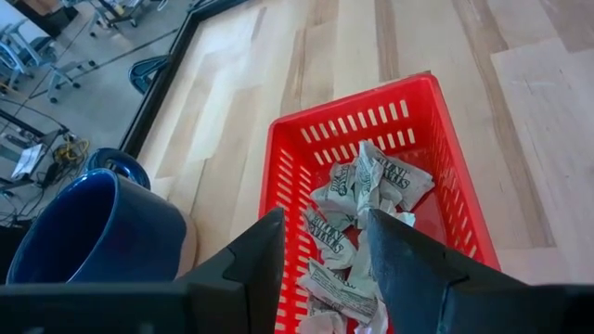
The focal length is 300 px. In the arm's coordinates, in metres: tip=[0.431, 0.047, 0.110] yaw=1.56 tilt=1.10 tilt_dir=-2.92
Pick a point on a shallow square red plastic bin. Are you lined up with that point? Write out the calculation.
Shallow square red plastic bin: at (394, 116)
Going straight down, the gripper lands at: (385, 299)
Offset right in the image ≈ 0.034 m
Offset up in the image ≈ 0.103 m
Image right, in the arm's axes = (cos(yaw), sin(yaw)) = (cos(1.56), sin(1.56)) = (0.011, 1.000)
Image up, in the arm's axes = (-sin(yaw), cos(yaw)) = (-1.000, 0.011)
Move = offset right × image right + offset up × image up = 0.034 × (0.011, 1.000) + 0.103 × (-1.000, 0.011) = (-0.103, 0.035) m
Goal = tip + move = (0.431, 0.047) + (-0.103, 0.035) = (0.328, 0.082) m
Distance to move = √((-0.103)² + 0.035²) = 0.109 m
Lined up (within 0.02 m)? 0.109 ≥ 0.02, so no
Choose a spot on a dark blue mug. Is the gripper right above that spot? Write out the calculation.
Dark blue mug: at (109, 235)
Going straight down, the gripper lands at: (385, 299)
Offset right in the image ≈ -0.151 m
Offset up in the image ≈ 0.035 m
Image right, in the arm's axes = (cos(yaw), sin(yaw)) = (cos(1.56), sin(1.56)) = (0.011, 1.000)
Image up, in the arm's axes = (-sin(yaw), cos(yaw)) = (-1.000, 0.011)
Move = offset right × image right + offset up × image up = -0.151 × (0.011, 1.000) + 0.035 × (-1.000, 0.011) = (-0.037, -0.151) m
Goal = tip + move = (0.431, 0.047) + (-0.037, -0.151) = (0.394, -0.104) m
Distance to move = √((-0.037)² + (-0.151)²) = 0.155 m
Lined up (within 0.02 m)? 0.155 ≥ 0.02, so no
